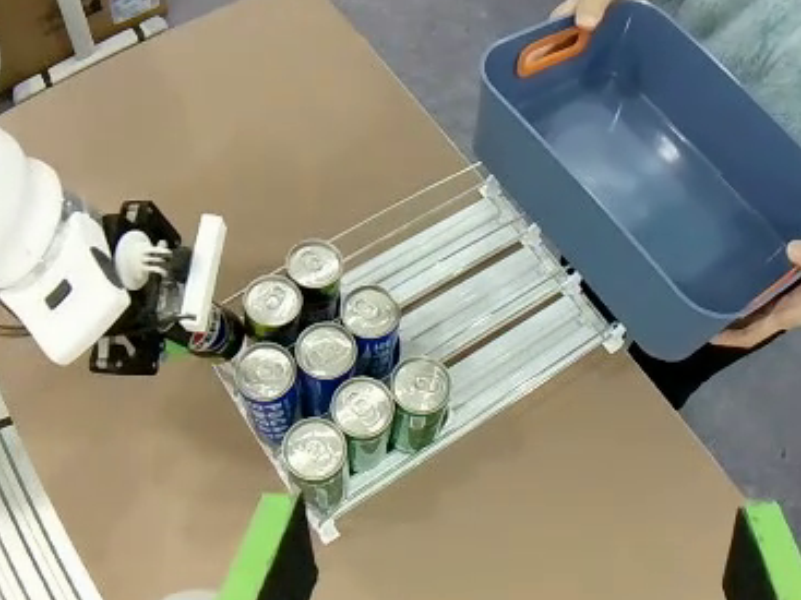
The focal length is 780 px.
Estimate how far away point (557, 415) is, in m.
0.801
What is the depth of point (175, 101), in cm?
90.1
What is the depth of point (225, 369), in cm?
75.5
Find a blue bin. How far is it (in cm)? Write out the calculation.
Position in the image: (651, 182)
Endpoints: (527, 28), (766, 297)
Apparent span = sqrt((766 - 527)^2 + (297 - 28)^2) = 360 px
Physical span ≈ 30.3 cm
Depth = focal length * physical span / apparent span = 780 * 30.3 / 360 = 65.7 cm
